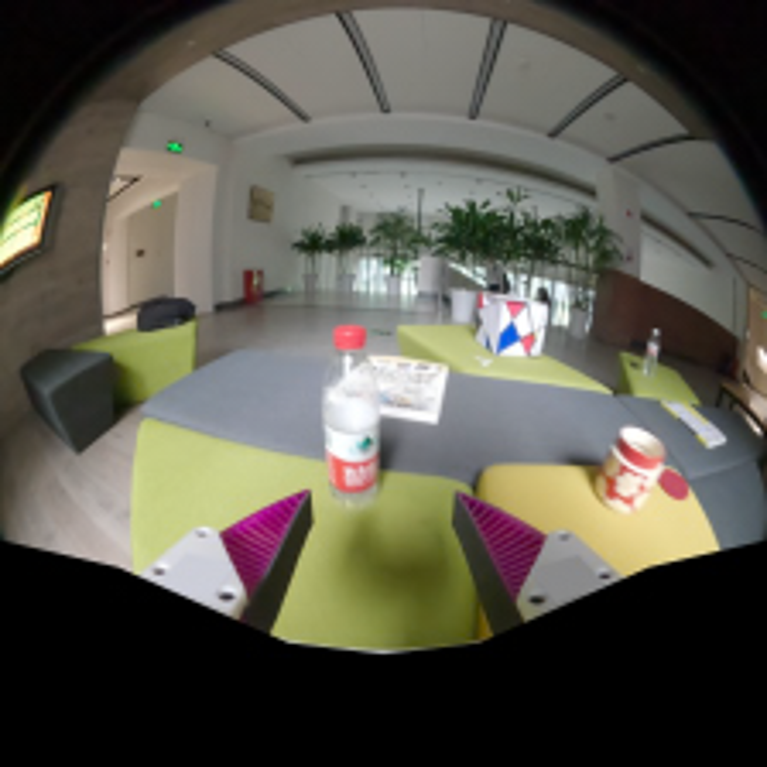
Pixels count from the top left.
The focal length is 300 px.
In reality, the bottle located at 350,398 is 2.4 in wide.
